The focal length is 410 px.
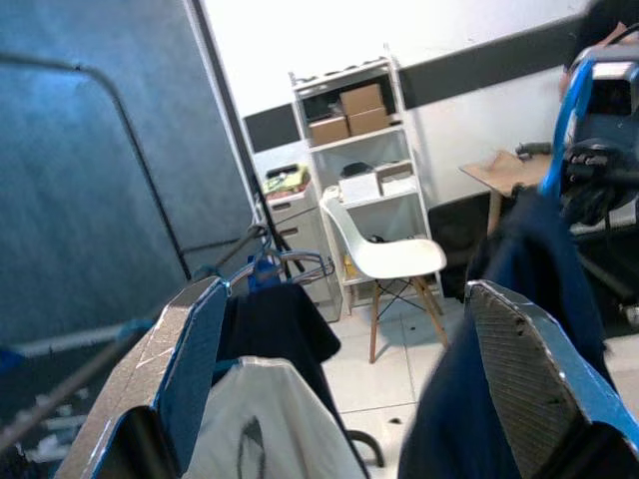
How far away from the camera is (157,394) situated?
0.07 metres

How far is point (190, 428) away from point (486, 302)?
0.07 metres

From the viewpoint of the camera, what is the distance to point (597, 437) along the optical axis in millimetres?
65

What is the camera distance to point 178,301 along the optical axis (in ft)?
0.30

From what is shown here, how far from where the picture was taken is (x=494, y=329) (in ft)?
0.32

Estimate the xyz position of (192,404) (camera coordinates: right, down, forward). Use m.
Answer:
(-0.025, 0.032, 0.078)

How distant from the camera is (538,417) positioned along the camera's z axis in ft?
0.24

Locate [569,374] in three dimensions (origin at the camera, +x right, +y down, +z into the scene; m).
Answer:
(0.044, 0.024, 0.071)

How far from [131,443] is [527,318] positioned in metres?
0.08

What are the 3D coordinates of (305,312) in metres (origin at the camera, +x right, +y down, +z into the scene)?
(-0.034, 0.148, 0.819)

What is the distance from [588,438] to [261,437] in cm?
58.8

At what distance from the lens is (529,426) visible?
0.254ft

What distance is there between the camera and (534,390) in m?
0.08

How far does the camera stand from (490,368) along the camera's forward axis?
99 mm

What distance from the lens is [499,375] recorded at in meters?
0.09

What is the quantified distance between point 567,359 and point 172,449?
0.239ft
